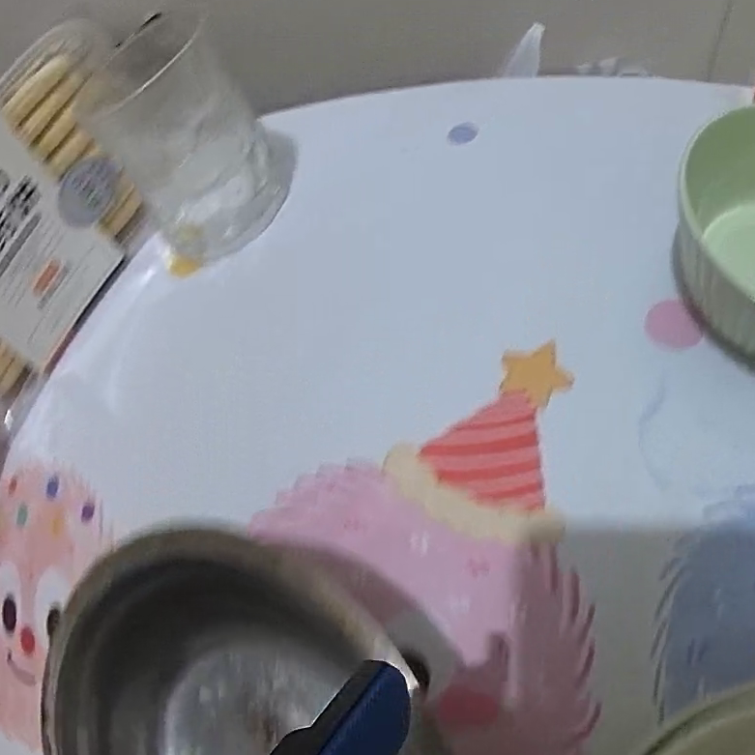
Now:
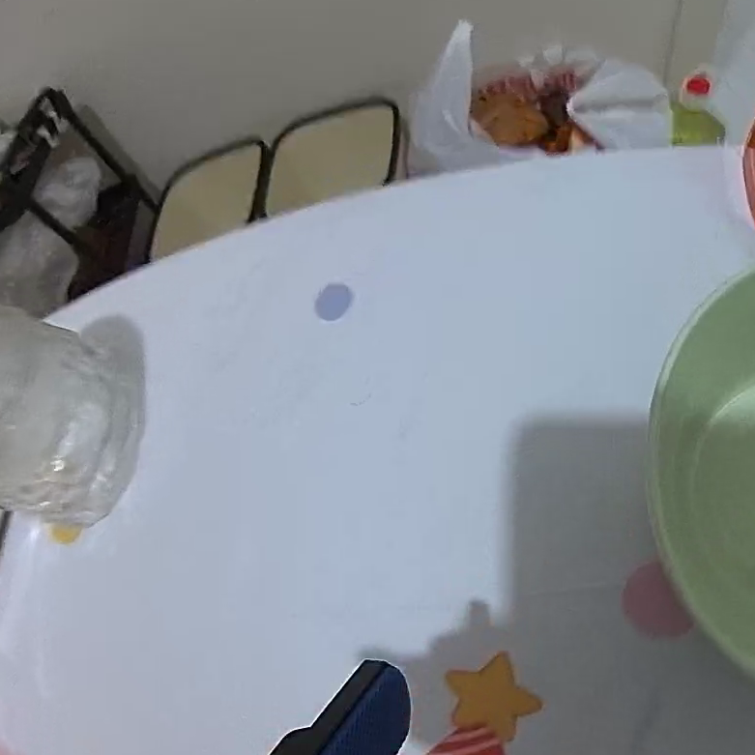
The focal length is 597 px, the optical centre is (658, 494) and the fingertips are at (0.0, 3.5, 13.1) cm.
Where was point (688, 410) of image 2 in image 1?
[697, 207]
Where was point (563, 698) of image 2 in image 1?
[590, 380]
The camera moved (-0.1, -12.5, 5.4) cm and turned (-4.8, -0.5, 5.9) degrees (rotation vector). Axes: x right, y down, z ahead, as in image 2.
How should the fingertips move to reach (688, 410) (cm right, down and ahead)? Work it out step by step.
Same point in image 1: (697, 207)
Lens distortion: too large to triangulate
Depth: about 15.8 cm
Right of the camera = (x - centre x) * depth / focal length = (688 - 658) * 15.8 / 597 = 0.8 cm
Down from the camera = (y - centre y) * depth / focal length = (410 - 494) * 15.8 / 597 = -2.2 cm
Offset = (right, down, depth) - fingertips = (0.8, -2.2, 15.8) - (0.0, 3.5, 13.1) = (0.8, -5.7, 2.7) cm
Between the fingers? no
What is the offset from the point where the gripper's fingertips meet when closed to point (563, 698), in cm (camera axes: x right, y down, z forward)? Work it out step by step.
Same point in image 1: (590, 380)
Lens distortion: small
With the camera's turn undone = (590, 380) rotated by (4.8, 0.5, -5.9) degrees = (580, 335)
Shift in y = 335 - 698 = -363 px
Pixels from centre = 335 - 494 = -159 px
Depth = (focal length * move down - pixels from centre * move ahead) / shift = (597 * (-12.5) - (-159) * 5.4) / (-363) = (-7462.5 - (-858.6)) / (-363) = -6603.9 / (-363) = 18.2 cm
Right of the camera: about -3.1 cm
Down from the camera: about 6.5 cm
Offset = (right, down, depth) - fingertips = (-3.1, 6.5, 18.2) - (0.0, 3.5, 13.1) = (-3.1, 3.0, 5.1) cm
Between the fingers? no
